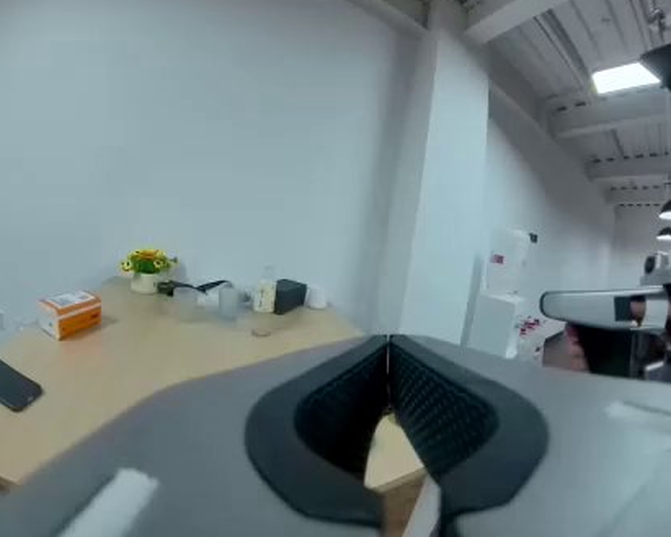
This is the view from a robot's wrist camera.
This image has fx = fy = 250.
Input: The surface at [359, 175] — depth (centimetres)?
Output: 128.0 cm.
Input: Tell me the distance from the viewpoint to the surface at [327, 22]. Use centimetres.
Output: 98.3 cm.
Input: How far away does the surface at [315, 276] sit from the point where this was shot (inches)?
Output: 51.2 in.
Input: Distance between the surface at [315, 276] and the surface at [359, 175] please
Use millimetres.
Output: 596 mm.
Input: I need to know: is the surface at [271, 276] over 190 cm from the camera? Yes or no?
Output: No.
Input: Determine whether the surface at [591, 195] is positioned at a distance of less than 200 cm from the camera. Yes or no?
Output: No.
